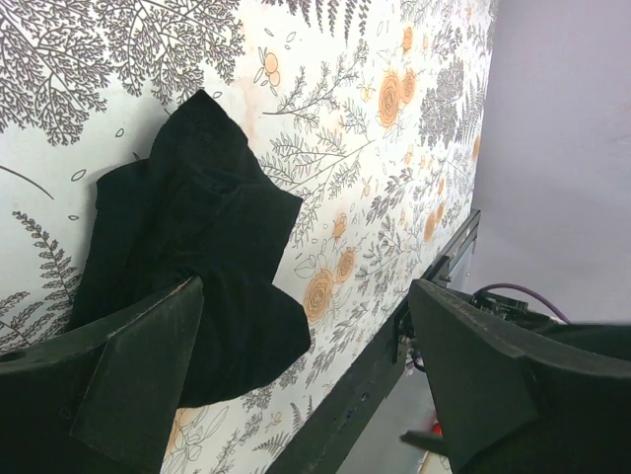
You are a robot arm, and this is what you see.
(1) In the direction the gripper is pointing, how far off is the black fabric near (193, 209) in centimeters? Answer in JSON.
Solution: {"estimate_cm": 1.9}
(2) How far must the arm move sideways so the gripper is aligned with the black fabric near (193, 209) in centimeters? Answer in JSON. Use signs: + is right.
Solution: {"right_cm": -4.1}
